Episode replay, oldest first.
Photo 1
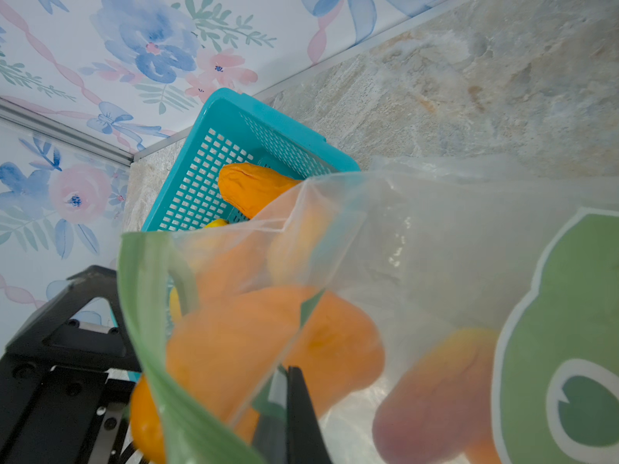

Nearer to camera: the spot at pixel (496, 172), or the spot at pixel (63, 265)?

the spot at pixel (496, 172)

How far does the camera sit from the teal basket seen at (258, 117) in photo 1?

around 28.4 cm

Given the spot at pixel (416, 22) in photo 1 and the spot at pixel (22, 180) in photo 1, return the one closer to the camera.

the spot at pixel (416, 22) in photo 1

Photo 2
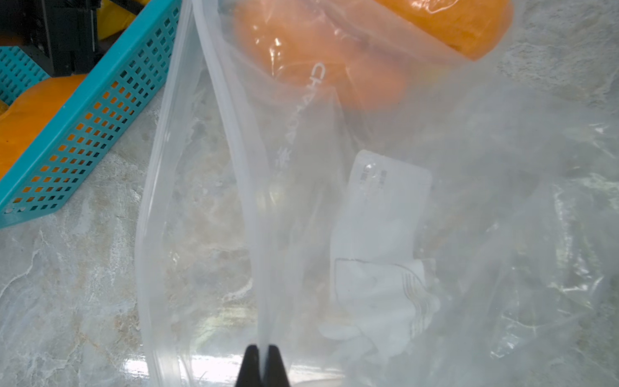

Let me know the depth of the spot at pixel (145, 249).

around 26.7 cm

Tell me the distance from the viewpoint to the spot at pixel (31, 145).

around 16.9 cm

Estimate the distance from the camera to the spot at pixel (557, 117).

around 31.4 cm

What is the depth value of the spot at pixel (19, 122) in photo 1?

around 50.6 cm

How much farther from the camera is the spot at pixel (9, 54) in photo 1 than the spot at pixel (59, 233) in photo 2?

12.8 cm

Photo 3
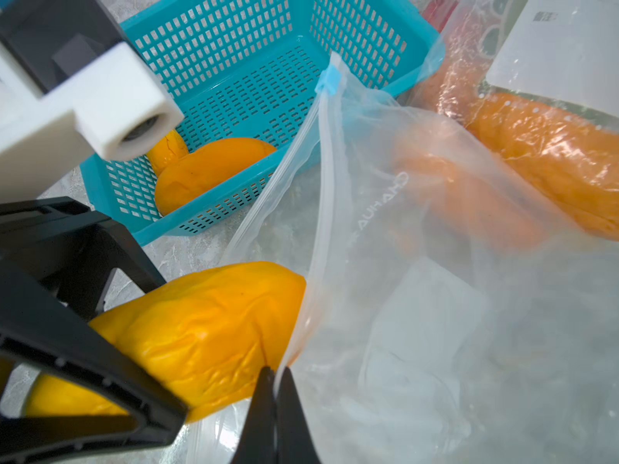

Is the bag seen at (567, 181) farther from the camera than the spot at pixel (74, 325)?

yes

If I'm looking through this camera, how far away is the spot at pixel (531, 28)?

around 21.4 cm

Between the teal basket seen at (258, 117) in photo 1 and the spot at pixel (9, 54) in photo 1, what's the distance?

around 47.2 cm

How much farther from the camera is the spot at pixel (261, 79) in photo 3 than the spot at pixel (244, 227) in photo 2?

11.2 cm

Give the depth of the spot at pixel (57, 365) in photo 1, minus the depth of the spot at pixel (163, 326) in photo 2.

-13.0 cm

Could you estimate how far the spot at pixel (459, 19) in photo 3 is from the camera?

around 23.9 cm

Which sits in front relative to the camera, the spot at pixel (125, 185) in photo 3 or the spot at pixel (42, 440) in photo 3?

the spot at pixel (42, 440) in photo 3

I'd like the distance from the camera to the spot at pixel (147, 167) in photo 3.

around 32.1 cm

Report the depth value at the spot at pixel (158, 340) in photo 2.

around 25.8 cm

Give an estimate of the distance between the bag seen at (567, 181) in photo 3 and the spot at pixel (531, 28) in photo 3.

around 10.9 cm

